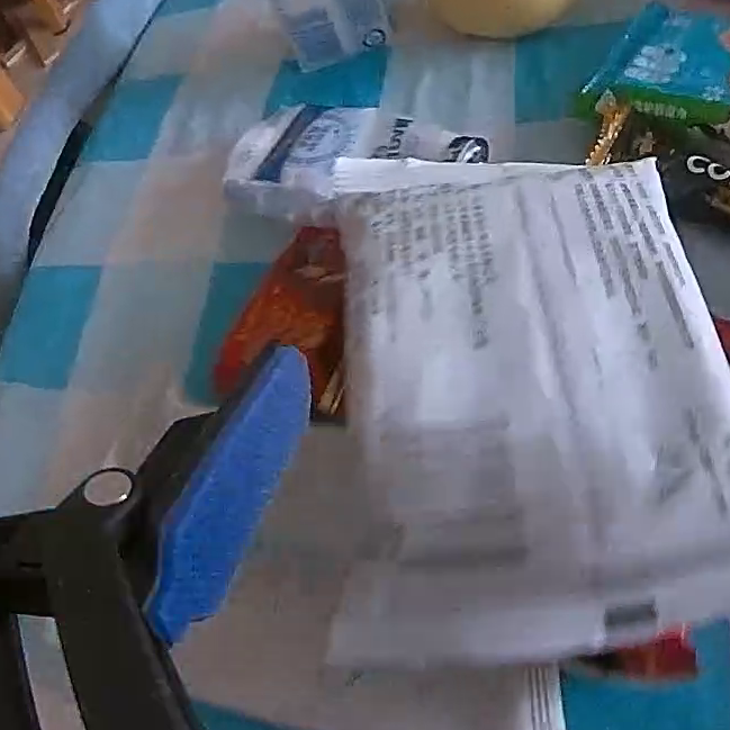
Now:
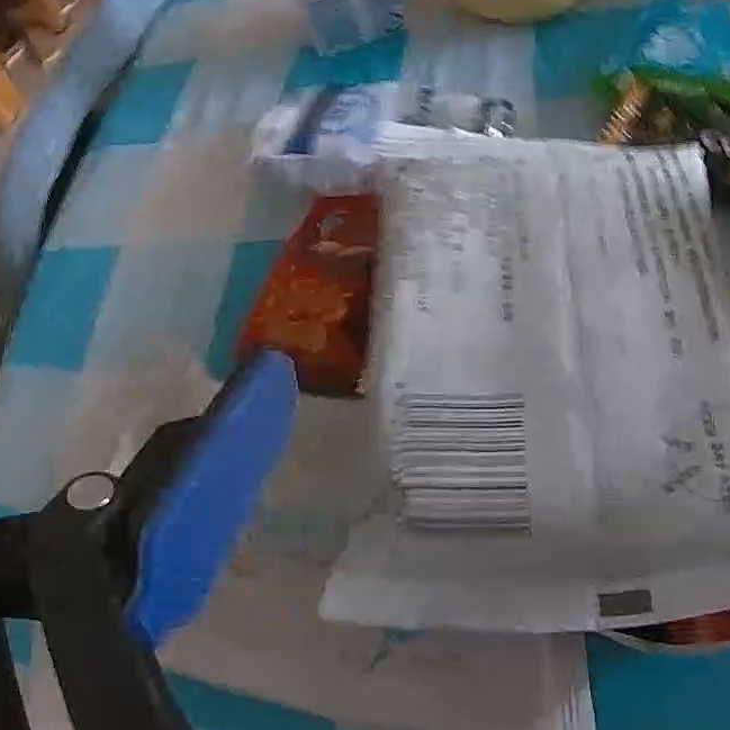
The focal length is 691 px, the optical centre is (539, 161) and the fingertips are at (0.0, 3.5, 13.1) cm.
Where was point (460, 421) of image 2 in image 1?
[443, 443]
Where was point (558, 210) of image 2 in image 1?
[520, 236]
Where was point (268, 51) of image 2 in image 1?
[250, 67]
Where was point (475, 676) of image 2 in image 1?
[447, 697]
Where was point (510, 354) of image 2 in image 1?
[486, 378]
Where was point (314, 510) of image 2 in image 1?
[296, 532]
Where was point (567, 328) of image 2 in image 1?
[542, 351]
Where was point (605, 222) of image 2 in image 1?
[570, 245]
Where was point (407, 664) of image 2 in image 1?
[381, 683]
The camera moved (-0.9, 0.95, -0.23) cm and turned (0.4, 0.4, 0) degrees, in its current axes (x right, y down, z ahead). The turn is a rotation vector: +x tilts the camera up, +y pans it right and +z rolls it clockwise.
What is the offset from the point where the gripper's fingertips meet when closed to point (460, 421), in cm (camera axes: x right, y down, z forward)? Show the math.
Same point in image 1: (443, 443)
Lens distortion: too large to triangulate
Depth by eye ≈ 12.6 cm
Right of the camera ≈ -1.5 cm
Down from the camera ≈ 5.0 cm
From the fingertips = (right, down, depth) - fingertips = (-1.5, 5.0, 12.6) - (0.0, 3.5, 13.1) = (-1.5, 1.5, -0.5) cm
Between the fingers? maybe
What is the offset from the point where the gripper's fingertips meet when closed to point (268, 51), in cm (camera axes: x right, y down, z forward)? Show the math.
Same point in image 1: (250, 67)
Lens distortion: too large to triangulate
Depth by eye ≈ 30.9 cm
Right of the camera ≈ -13.0 cm
Down from the camera ≈ -5.2 cm
From the fingertips = (right, down, depth) - fingertips = (-13.0, -5.2, 30.9) - (0.0, 3.5, 13.1) = (-13.0, -8.7, 17.8) cm
Between the fingers? no
